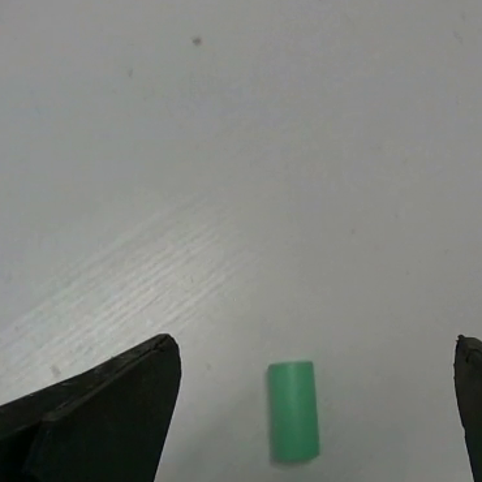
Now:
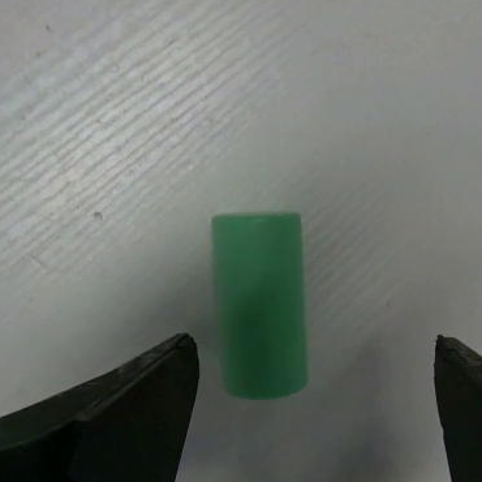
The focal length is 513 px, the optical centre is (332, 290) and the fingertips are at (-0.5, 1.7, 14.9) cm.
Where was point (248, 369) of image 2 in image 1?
[282, 445]
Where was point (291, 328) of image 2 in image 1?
[308, 421]
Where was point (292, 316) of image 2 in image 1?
[309, 414]
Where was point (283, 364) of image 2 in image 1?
[304, 440]
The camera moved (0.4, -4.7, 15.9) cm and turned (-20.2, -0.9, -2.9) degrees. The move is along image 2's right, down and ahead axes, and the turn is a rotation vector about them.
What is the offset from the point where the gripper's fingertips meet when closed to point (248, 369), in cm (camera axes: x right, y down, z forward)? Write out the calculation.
Same point in image 1: (282, 445)
Lens distortion: small
Corrected for the turn = (282, 445) rotated by (20.2, 0.9, 2.9) degrees = (289, 257)
Shift in y = 257 - 369 = -112 px
Pixels from centre = 257 - 290 = -33 px
Depth = (focal length * move down - pixels from centre * move ahead) / shift = (513 * (-4.7) - (-33) * 15.9) / (-112) = (-2411.1 - (-524.7)) / (-112) = -1886.4 / (-112) = 16.8 cm
Right of the camera = (x - centre x) * depth / focal length = (248 - 332) * 16.8 / 513 = -2.8 cm
Down from the camera = (y - centre y) * depth / focal length = (369 - 290) * 16.8 / 513 = 2.6 cm
From the fingertips = (right, down, depth) - fingertips = (-2.8, 2.6, 16.8) - (-0.5, 1.7, 14.9) = (-2.3, 0.9, 1.9) cm
Would closing now pinch that exact spot? no
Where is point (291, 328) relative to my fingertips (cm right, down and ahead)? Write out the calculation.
Same point in image 1: (308, 421)
Lens distortion: small
Corrected for the turn = (308, 421) rotated by (20.2, 0.9, 2.9) degrees = (315, 236)
Shift in y = 236 - 328 = -92 px
Pixels from centre = 236 - 290 = -54 px
Depth = (focal length * move down - pixels from centre * move ahead) / shift = (513 * (-4.7) - (-54) * 15.9) / (-92) = (-2411.1 - (-858.6)) / (-92) = -1552.5 / (-92) = 16.9 cm
Right of the camera = (x - centre x) * depth / focal length = (291 - 332) * 16.9 / 513 = -1.4 cm
Down from the camera = (y - centre y) * depth / focal length = (328 - 290) * 16.9 / 513 = 1.3 cm
From the fingertips = (right, down, depth) - fingertips = (-1.4, 1.3, 16.9) - (-0.5, 1.7, 14.9) = (-0.9, -0.4, 2.0) cm
Would closing now pinch that exact spot? maybe
